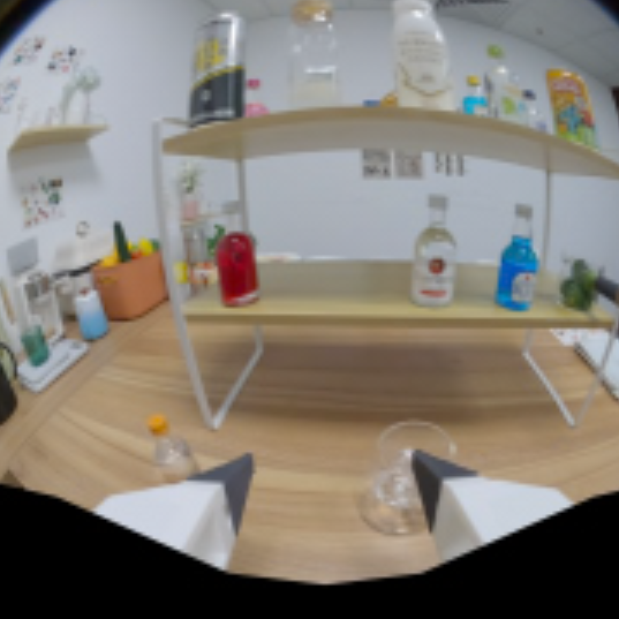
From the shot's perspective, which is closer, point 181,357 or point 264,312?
point 264,312

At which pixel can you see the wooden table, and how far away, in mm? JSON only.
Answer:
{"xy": [319, 399], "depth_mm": 396}

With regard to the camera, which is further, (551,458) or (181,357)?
(181,357)

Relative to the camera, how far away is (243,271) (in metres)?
0.276

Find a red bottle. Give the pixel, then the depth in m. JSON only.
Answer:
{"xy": [236, 268], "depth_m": 0.272}

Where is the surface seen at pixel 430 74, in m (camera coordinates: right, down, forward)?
(0.094, -0.192, 0.172)

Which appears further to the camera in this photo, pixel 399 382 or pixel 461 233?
pixel 461 233

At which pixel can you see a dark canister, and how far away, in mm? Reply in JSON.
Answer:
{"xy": [216, 70], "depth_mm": 195}

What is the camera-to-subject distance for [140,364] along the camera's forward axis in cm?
49.5

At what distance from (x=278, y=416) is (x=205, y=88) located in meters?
0.375

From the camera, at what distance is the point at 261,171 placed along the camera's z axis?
6.471 feet

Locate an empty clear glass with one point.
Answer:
(395, 475)

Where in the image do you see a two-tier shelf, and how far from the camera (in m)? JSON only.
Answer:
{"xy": [389, 302], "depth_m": 0.274}

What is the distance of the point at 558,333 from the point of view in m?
0.486

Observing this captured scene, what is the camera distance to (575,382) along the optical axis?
338mm

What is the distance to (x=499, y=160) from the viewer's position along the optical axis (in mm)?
325

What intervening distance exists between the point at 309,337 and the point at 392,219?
5.371ft

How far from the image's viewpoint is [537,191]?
1619 millimetres

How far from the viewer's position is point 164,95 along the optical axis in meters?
1.092

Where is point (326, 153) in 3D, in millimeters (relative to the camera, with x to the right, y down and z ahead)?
(106, -1054, 1852)

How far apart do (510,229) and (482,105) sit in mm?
2008

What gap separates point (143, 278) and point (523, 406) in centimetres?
83.7

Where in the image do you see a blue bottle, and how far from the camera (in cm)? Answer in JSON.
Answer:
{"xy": [516, 271], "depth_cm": 22.4}
